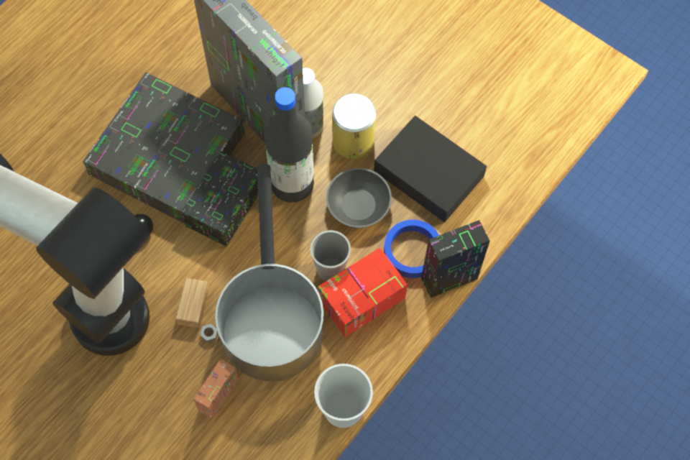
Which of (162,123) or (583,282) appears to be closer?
(162,123)

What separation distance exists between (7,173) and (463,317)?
57.83 inches

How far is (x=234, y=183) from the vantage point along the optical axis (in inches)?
75.33

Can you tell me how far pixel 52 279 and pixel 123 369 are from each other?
0.202 meters

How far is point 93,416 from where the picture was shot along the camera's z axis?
71.56 inches

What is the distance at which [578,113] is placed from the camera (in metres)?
2.040

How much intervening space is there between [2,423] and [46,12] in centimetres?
77.6

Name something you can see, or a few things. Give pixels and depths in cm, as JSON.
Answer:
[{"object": "can", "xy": [353, 126], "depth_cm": 190.3}, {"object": "box", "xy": [454, 258], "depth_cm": 176.4}]

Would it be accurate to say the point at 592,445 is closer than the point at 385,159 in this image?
No

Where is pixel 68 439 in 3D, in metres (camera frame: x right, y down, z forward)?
(-0.438, 0.332, 1.803)

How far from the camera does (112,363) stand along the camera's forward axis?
1852 mm

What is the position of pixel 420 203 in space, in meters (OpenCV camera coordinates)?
(0.131, -0.046, 1.959)

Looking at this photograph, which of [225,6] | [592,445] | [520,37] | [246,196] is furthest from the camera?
[592,445]

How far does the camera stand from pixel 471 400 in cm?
269.6

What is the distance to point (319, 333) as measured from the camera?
1.780 metres

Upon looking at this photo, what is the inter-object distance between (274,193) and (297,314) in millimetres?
226

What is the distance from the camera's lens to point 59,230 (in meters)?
1.420

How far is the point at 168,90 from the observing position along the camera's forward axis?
1.993 meters
